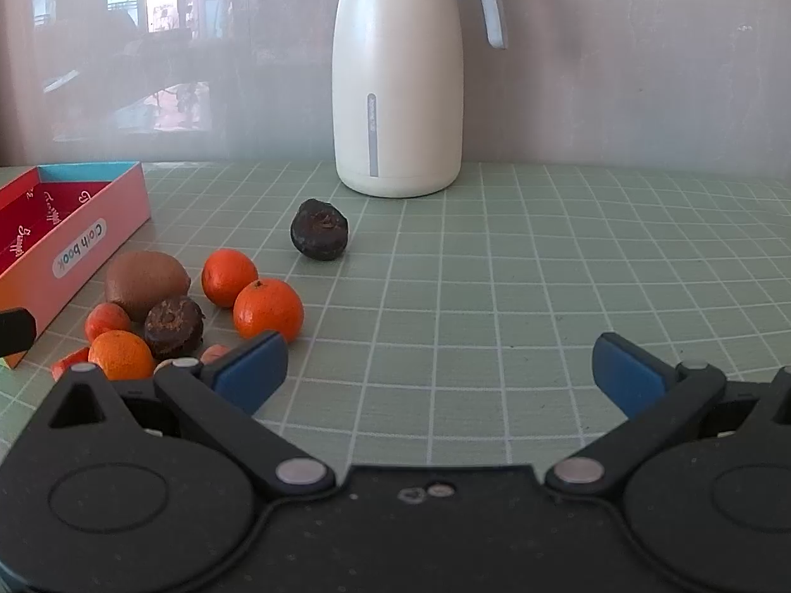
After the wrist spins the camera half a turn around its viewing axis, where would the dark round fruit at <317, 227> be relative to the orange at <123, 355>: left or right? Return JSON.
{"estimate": "left"}
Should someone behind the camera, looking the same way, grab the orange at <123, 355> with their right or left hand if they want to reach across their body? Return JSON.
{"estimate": "right"}
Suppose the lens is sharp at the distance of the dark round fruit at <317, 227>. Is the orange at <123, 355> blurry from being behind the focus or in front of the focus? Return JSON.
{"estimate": "in front of the focus"}
